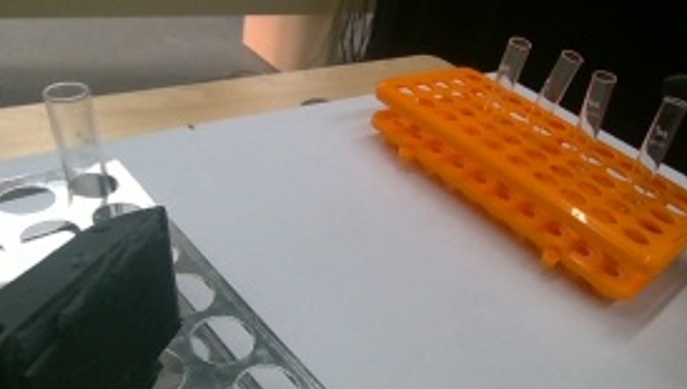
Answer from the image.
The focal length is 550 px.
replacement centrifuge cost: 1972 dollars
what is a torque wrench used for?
it tightens bolts or nuts to a specific amount of torque.

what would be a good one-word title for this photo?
glassware

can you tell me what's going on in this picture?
a few clear glass tubes stand in an orange rack and a silvery one on a white surface, with a dark block in the lower left corner.

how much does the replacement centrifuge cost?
1972 dollars

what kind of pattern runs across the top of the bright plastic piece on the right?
it has rows of round holes.

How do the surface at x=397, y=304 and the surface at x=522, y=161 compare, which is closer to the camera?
The surface at x=397, y=304.

